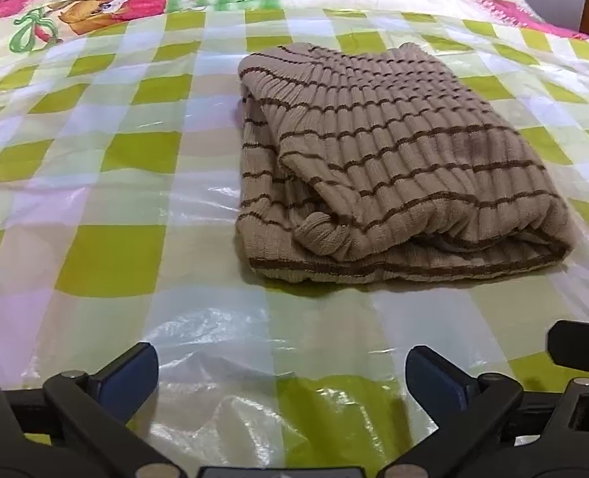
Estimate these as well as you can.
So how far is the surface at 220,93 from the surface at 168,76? Roughly 7.7 centimeters in a straight line.
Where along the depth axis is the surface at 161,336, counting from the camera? The camera is 17.8 centimeters from the surface at 161,336.
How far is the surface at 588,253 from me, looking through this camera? Close to 22.2 centimeters.
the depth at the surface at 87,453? 6.5 centimeters, roughly.
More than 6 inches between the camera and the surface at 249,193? yep
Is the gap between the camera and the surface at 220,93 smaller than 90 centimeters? yep
